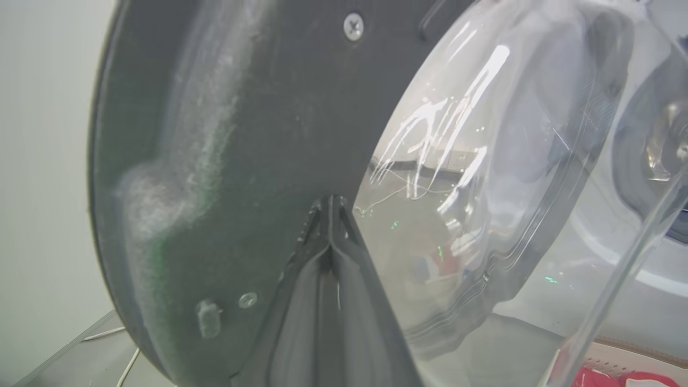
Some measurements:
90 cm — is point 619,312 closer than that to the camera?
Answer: yes
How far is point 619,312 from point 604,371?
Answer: They're about 10.1 cm apart.
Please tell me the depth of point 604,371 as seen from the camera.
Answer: Point 604,371 sits about 40.3 cm away.
